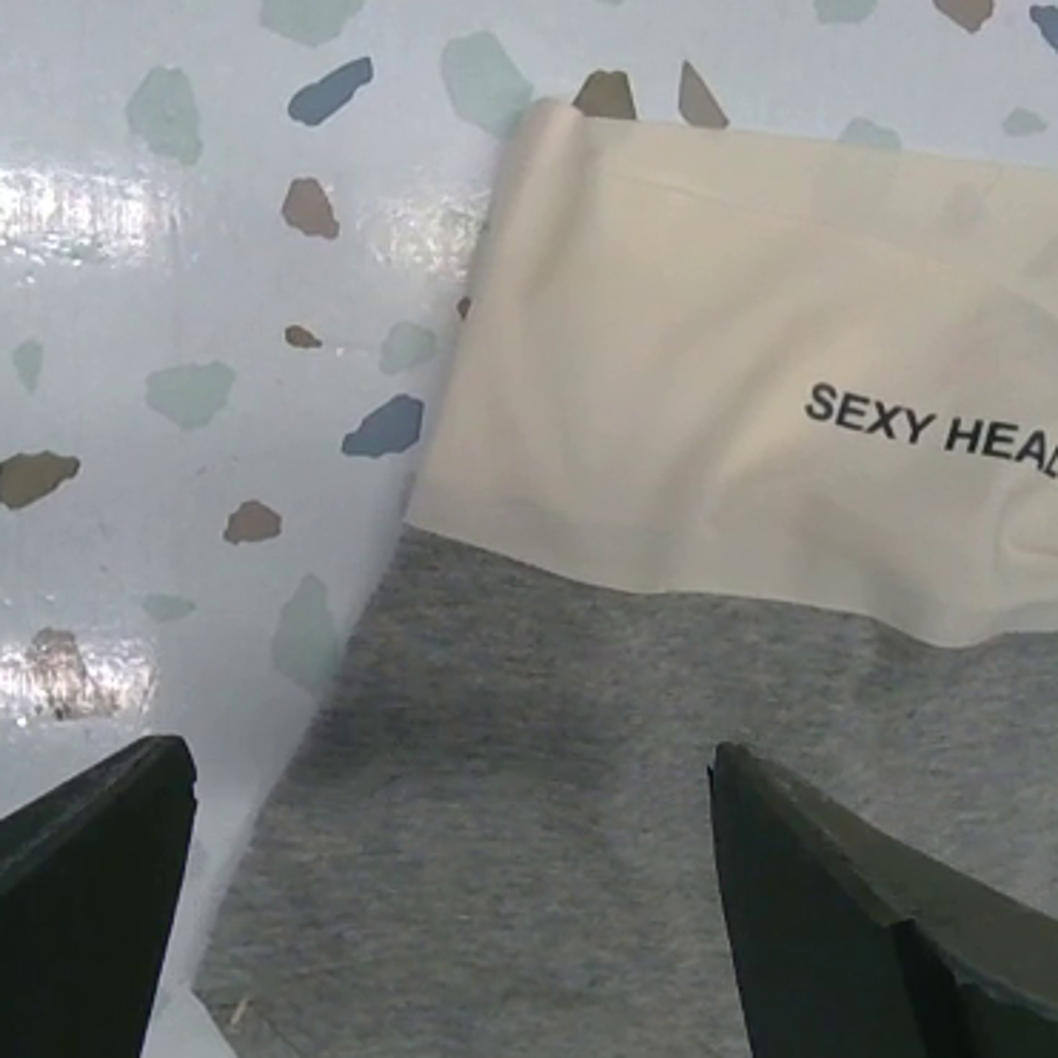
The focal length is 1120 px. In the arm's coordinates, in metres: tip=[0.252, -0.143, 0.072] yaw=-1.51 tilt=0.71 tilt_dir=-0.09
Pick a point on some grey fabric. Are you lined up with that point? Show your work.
Grey fabric: pixel (471, 945)
Spot straight below the gripper: (421, 671)
Error right in the image ≈ 0.010 m
Error up in the image ≈ -0.056 m
Image right, in the arm's axes = (cos(yaw), sin(yaw)) = (cos(-1.51), sin(-1.51)) = (0.061, -0.998)
Image up, in the arm's axes = (-sin(yaw), cos(yaw)) = (0.998, 0.061)
Move = error right × image right + error up × image up = 0.010 × (0.061, -0.998) + (-0.056) × (0.998, 0.061) = (-0.055, -0.013) m
Target = tip + move = (0.252, -0.143) + (-0.055, -0.013) = (0.197, -0.156) m
Length of the move = √((-0.055)² + (-0.013)²) = 0.057 m
Lined up (within 0.02 m)? 0.057 ≥ 0.02, so no
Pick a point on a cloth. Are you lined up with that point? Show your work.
Cloth: pixel (825, 474)
Spot straight below the gripper: (421, 671)
Error right in the image ≈ 0.077 m
Error up in the image ≈ 0.036 m
Image right, in the arm's axes = (cos(yaw), sin(yaw)) = (cos(-1.51), sin(-1.51)) = (0.061, -0.998)
Image up, in the arm's axes = (-sin(yaw), cos(yaw)) = (0.998, 0.061)
Move = error right × image right + error up × image up = 0.077 × (0.061, -0.998) + 0.036 × (0.998, 0.061) = (0.041, -0.075) m
Target = tip + move = (0.252, -0.143) + (0.041, -0.075) = (0.293, -0.218) m
Length of the move = √(0.041² + (-0.075)²) = 0.085 m
Lined up (within 0.02 m)? 0.085 ≥ 0.02, so no
